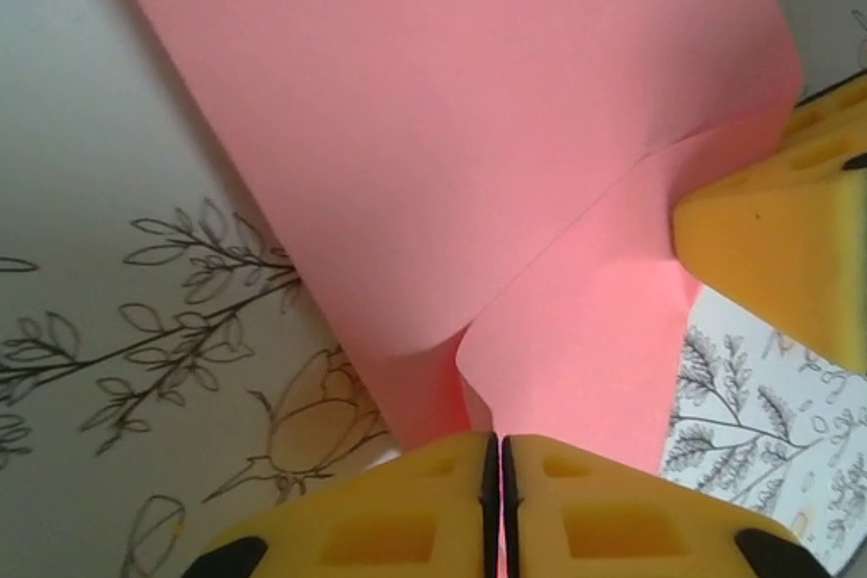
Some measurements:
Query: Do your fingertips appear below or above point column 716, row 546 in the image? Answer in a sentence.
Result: The fingertips appear above point column 716, row 546 in the image.
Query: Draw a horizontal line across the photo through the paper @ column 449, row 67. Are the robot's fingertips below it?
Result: Yes.
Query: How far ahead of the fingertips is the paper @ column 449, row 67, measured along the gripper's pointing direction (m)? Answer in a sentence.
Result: Counting only the direction the gripper points, the paper @ column 449, row 67 is ahead of the jaw tips by 0.028 m.
